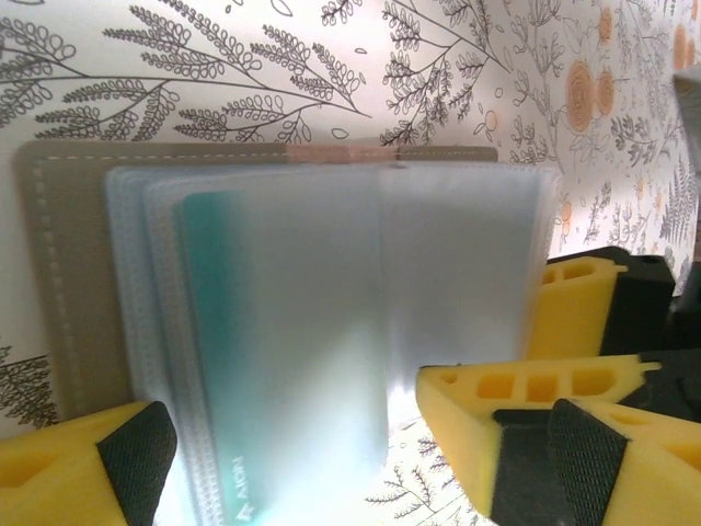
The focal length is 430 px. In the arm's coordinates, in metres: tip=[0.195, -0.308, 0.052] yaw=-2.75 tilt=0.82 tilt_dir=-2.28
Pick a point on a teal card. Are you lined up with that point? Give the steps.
Teal card: pixel (219, 362)
Where the gripper would land, going straight down: (282, 380)
Offset right in the image ≈ -0.017 m
Offset up in the image ≈ 0.009 m
Image right, in the arm's axes = (cos(yaw), sin(yaw)) = (cos(-2.75), sin(-2.75)) = (-0.924, -0.382)
Image up, in the arm's axes = (-sin(yaw), cos(yaw)) = (0.382, -0.924)
Move = offset right × image right + offset up × image up = -0.017 × (-0.924, -0.382) + 0.009 × (0.382, -0.924) = (0.019, -0.002) m
Goal = tip + move = (0.195, -0.308) + (0.019, -0.002) = (0.214, -0.310) m
Length of the move = √(0.019² + (-0.002)²) = 0.019 m
Lined up (within 0.02 m)? 0.019 < 0.02, so yes
